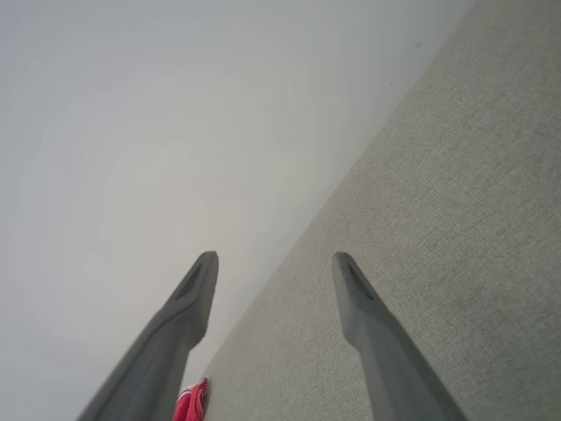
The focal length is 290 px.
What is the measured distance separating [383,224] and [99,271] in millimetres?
692

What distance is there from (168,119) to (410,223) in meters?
0.434

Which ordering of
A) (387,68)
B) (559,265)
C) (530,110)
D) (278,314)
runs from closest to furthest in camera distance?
(559,265) < (530,110) < (278,314) < (387,68)

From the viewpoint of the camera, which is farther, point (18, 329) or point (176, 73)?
point (18, 329)

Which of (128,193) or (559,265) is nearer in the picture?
(559,265)

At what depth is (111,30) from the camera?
1.387ft

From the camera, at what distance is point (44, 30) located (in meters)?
0.419

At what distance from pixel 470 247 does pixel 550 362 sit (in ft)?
0.224

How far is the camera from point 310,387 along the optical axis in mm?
255

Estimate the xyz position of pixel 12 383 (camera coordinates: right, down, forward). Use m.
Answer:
(-0.936, 0.605, 0.948)

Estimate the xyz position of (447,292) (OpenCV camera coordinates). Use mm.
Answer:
(101, 50, 179)

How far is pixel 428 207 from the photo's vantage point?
0.725ft

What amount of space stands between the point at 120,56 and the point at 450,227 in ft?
1.664

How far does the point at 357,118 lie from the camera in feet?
1.701

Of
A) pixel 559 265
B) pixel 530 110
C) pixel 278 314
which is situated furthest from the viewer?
pixel 278 314

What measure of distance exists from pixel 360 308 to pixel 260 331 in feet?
1.177

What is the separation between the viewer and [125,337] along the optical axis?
0.837 m

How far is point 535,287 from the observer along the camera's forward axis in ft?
0.458

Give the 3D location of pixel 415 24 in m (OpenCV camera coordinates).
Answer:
(0.207, -0.284, 0.443)

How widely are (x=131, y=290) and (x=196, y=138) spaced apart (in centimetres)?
45.7

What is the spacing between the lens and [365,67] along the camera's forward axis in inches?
18.63

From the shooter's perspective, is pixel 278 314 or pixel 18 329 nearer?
pixel 278 314

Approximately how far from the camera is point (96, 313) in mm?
773
